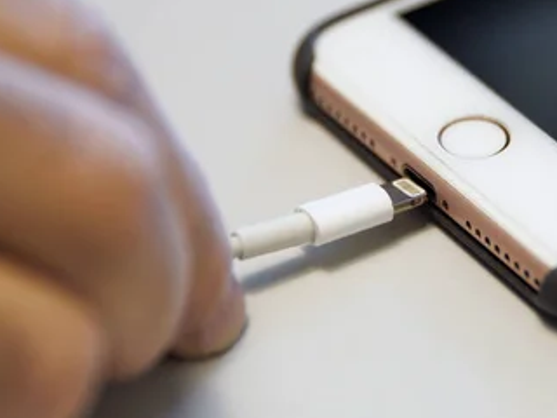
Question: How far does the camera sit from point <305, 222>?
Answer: 11.1 in.

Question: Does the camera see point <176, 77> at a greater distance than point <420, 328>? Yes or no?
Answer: Yes.

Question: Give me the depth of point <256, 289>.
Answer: 10.9 in.

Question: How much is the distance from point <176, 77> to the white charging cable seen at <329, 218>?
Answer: 2.2 in.

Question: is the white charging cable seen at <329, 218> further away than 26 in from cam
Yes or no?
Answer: No.

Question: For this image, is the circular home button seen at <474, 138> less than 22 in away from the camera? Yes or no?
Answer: Yes.

